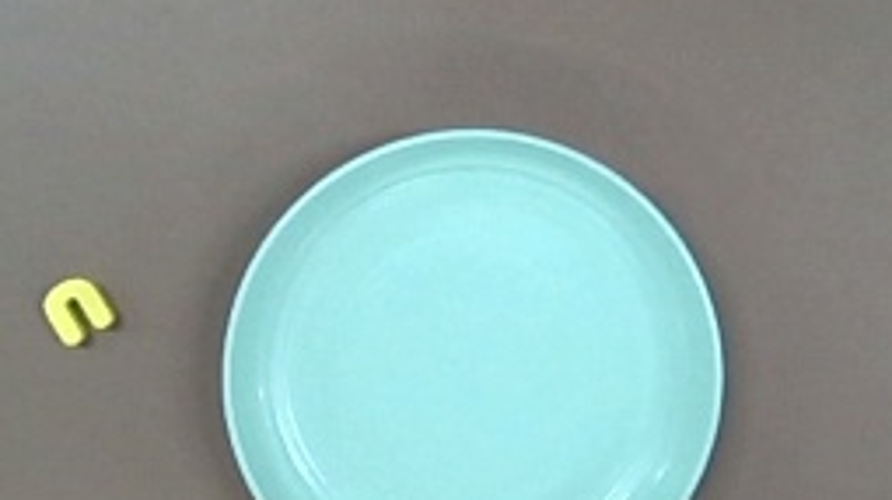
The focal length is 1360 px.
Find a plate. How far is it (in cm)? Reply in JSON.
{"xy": [470, 340], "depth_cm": 55.8}
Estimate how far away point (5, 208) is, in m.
0.55
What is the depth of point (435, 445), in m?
0.56
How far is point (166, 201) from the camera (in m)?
0.55
